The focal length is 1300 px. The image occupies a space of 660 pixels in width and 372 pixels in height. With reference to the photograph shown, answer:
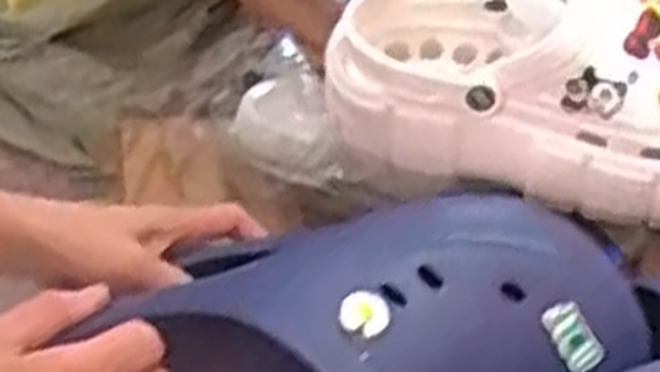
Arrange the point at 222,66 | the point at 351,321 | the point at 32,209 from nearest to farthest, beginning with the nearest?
the point at 351,321 → the point at 32,209 → the point at 222,66

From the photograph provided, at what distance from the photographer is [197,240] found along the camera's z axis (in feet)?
2.345

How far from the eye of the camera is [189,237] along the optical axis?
71.1cm

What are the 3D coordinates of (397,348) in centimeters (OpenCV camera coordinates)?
(2.9, 6.9, 55.6)

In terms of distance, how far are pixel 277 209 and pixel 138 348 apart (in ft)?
1.000

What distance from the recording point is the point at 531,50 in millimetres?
673

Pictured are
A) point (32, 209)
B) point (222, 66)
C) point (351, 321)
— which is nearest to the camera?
point (351, 321)

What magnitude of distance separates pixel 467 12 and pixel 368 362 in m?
0.264

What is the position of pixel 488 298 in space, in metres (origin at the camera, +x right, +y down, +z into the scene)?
(0.070, 0.050, 0.578)

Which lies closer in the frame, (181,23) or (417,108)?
(417,108)

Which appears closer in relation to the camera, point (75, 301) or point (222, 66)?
point (75, 301)

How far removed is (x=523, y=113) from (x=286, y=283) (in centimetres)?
19.2

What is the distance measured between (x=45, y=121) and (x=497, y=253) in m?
1.322

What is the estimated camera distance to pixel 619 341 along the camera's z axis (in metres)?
0.589

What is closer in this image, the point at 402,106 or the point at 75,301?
the point at 75,301

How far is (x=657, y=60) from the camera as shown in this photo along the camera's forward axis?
0.678 meters

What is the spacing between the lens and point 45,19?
1727 millimetres

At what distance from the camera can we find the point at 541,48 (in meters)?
0.668

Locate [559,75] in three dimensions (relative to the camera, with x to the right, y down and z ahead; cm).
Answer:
(11.8, -5.7, 67.2)

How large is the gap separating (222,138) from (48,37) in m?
0.928

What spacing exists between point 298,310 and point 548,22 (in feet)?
0.706

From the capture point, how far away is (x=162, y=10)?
1.780 meters

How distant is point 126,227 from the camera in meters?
0.679
